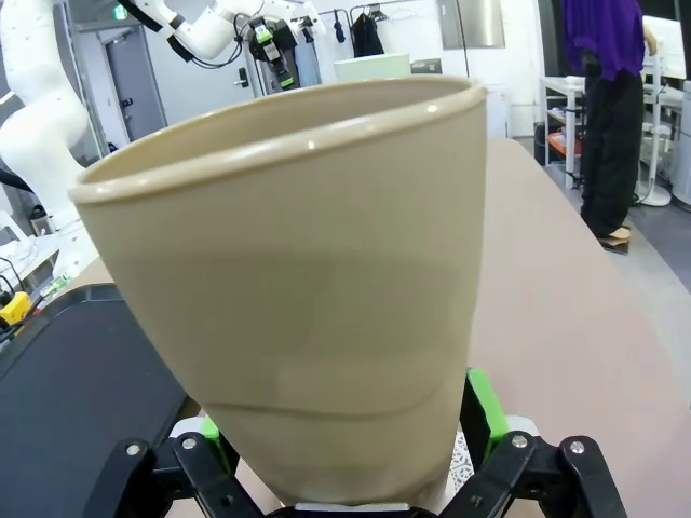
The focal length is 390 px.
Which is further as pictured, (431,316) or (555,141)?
(555,141)

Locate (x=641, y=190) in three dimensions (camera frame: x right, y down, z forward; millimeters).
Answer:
(1946, -529, 2079)

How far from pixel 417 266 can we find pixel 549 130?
129.50 inches

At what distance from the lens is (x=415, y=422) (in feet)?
0.27

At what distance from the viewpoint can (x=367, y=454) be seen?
82 mm

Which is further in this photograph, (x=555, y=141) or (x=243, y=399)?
(x=555, y=141)

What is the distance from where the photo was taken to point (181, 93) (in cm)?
362.0

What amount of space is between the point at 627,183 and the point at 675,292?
586 mm

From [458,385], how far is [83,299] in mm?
412

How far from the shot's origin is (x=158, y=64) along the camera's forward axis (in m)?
3.45

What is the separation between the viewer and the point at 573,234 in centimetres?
30.8

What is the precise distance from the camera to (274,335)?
6.1 centimetres

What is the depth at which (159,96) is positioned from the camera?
3627 millimetres

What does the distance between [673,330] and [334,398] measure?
168.5 centimetres

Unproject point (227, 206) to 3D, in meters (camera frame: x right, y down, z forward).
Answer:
(-0.016, -0.008, 0.048)

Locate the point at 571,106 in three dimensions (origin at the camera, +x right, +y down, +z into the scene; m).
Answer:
(1.449, -1.072, 2.137)

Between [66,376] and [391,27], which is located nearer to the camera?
[66,376]

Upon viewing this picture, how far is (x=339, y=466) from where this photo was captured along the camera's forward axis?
8.4cm

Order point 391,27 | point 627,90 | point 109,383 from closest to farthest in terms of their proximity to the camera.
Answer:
point 109,383 < point 627,90 < point 391,27

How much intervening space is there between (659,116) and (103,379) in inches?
111.61

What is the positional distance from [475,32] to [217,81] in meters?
2.61

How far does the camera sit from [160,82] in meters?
3.55

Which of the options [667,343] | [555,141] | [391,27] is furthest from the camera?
[391,27]
